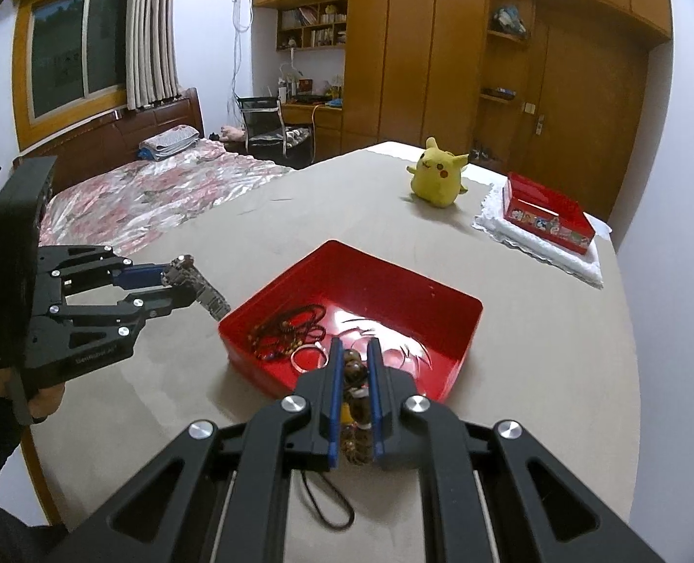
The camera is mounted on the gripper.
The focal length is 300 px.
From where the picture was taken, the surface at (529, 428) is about 0.286 metres away.
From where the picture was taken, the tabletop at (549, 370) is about 0.350 metres away.
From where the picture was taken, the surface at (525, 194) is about 0.751 metres away.
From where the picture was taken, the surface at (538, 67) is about 1.552 metres away.
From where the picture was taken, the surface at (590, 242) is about 0.547 metres away.
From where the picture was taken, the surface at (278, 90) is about 2.677 metres away.
